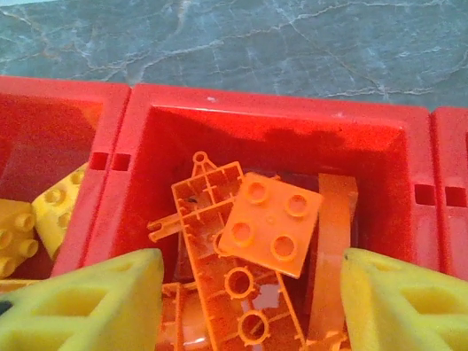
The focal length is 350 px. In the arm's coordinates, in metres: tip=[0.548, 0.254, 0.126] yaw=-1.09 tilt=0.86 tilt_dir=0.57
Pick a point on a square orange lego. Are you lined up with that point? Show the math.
Square orange lego: pixel (269, 229)
Spot straight below the gripper: (263, 269)
Offset right in the picture ≈ 0.002 m
Offset up in the picture ≈ 0.015 m
Picture right, in the arm's axes = (cos(yaw), sin(yaw)) = (cos(-1.09), sin(-1.09)) = (0.462, -0.887)
Picture up, in the arm's axes = (-sin(yaw), cos(yaw)) = (0.887, 0.462)
Move = offset right × picture right + offset up × picture up = 0.002 × (0.462, -0.887) + 0.015 × (0.887, 0.462) = (0.014, 0.005) m
Target = tip + move = (0.548, 0.254) + (0.014, 0.005) = (0.562, 0.259) m
Distance to move = √(0.014² + 0.005²) = 0.015 m
Lined up (within 0.02 m)? 0.015 < 0.02, so yes
